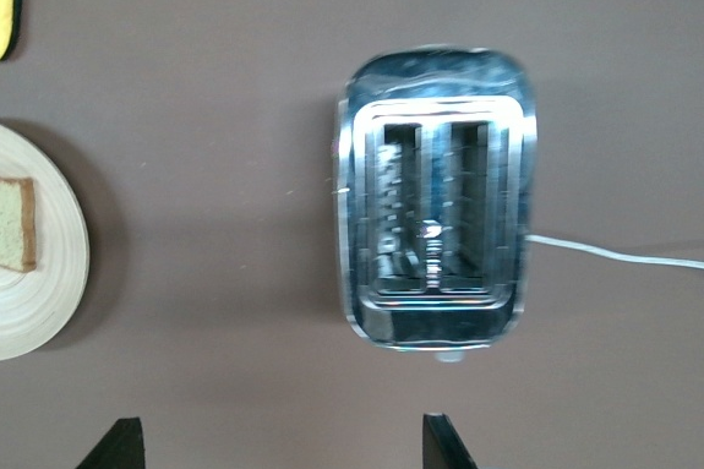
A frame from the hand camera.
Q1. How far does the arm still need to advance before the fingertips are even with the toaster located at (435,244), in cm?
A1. 23.0 centimetres more.

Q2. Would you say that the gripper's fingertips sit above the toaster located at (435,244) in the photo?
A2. No.

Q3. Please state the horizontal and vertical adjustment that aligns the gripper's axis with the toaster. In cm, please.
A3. Shift it 11.1 centimetres to the right and 3.9 centimetres up.

